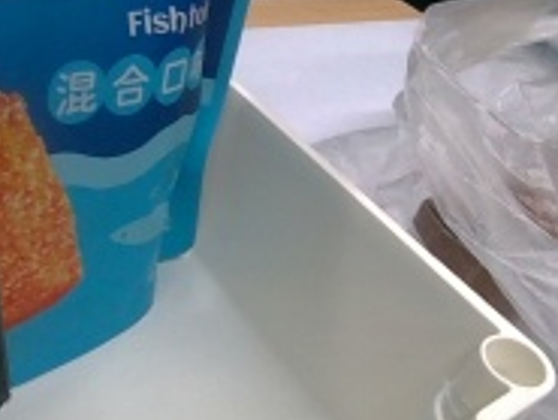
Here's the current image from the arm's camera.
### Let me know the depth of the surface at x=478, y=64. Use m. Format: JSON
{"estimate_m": 0.392}

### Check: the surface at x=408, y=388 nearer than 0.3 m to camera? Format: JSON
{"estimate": true}

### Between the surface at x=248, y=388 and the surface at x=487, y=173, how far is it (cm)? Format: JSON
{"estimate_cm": 11.2}

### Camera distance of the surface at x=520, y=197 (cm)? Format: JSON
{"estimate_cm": 22.2}

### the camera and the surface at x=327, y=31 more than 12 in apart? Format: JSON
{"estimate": true}

